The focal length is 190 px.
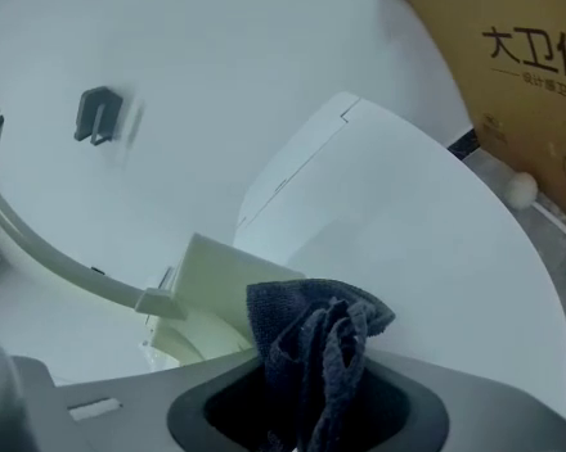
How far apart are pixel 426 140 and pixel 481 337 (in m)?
0.161

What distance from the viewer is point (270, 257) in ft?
0.888

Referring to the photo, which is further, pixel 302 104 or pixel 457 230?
pixel 302 104

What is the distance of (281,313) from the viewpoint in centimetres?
8.9

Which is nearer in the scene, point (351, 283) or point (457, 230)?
point (457, 230)

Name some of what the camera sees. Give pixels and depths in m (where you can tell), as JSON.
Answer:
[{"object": "bunched dark grey cloth", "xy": [314, 365], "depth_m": 0.070}, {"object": "handle", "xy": [40, 243]}]

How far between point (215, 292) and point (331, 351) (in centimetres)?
9.2

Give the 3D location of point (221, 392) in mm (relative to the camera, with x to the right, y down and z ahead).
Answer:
(-23, 57, 53)

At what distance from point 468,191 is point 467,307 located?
2.92 inches

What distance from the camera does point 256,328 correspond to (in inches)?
3.40

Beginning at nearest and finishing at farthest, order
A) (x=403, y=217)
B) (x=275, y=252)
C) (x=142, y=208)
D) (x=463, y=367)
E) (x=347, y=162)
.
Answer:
(x=463, y=367) < (x=403, y=217) < (x=347, y=162) < (x=275, y=252) < (x=142, y=208)

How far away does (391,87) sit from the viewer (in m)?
0.462

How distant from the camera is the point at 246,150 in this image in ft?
2.039

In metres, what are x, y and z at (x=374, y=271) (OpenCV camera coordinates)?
(0.066, 0.032, 0.126)

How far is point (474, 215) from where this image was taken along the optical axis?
3.29 inches

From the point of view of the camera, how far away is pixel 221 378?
0.061 metres

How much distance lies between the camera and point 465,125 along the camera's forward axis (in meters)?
0.479

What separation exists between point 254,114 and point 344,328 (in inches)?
24.27
